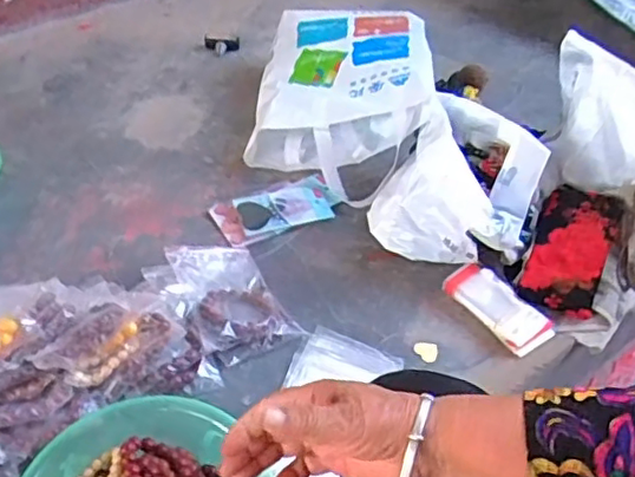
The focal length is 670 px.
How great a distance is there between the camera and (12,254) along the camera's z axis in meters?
0.927

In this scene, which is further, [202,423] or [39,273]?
[39,273]

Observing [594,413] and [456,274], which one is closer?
[594,413]

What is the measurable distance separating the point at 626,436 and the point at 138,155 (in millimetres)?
894

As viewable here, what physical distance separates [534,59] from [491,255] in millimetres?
615

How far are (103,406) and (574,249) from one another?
0.620 metres

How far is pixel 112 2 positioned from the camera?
1487 millimetres

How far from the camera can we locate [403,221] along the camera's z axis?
930 millimetres

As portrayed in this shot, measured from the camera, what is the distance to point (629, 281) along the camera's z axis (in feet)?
2.955

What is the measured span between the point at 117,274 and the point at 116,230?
0.312 feet

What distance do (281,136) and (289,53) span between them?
163mm

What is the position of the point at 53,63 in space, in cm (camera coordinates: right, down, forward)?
(-51.5, -34.2, 130.6)

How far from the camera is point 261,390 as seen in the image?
30.99 inches

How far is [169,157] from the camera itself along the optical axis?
1.105m

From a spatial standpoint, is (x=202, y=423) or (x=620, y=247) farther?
(x=620, y=247)

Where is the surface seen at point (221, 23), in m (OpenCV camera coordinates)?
(-0.213, -0.477, 1.484)

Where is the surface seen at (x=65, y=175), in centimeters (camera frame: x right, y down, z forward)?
(-39.6, -9.9, 105.2)

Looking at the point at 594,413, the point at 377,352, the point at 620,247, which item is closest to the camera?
the point at 594,413

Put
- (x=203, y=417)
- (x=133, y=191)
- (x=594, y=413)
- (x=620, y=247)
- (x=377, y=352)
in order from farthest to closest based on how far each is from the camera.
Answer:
1. (x=133, y=191)
2. (x=620, y=247)
3. (x=377, y=352)
4. (x=203, y=417)
5. (x=594, y=413)

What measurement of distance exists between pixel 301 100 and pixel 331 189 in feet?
0.486

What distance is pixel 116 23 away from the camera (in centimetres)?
142.3

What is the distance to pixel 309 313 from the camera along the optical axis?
34.34 inches

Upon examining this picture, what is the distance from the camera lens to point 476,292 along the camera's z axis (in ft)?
2.862
